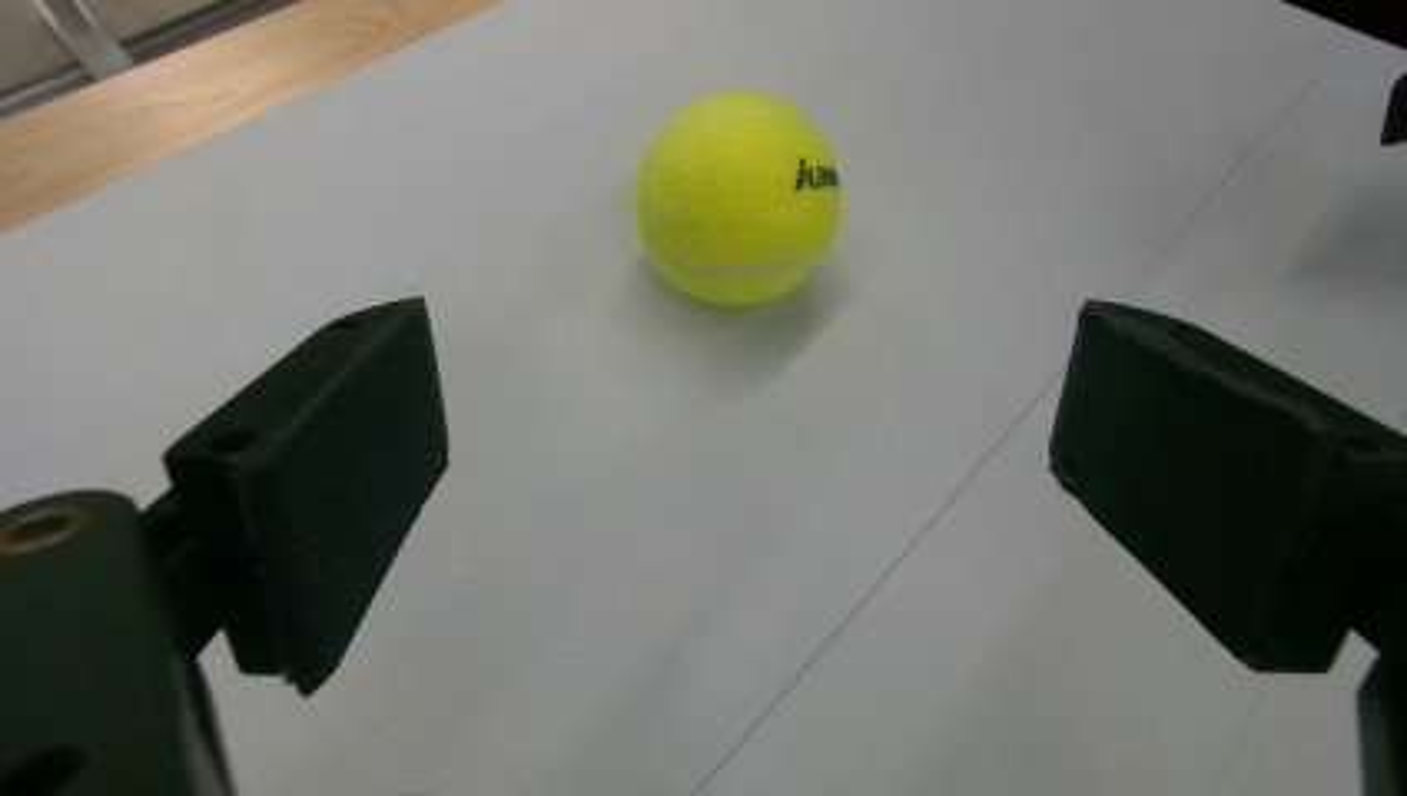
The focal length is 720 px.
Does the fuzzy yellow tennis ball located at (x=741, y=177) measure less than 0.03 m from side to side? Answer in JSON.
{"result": false}

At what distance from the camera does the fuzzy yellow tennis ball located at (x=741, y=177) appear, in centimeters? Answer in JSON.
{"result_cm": 20.1}

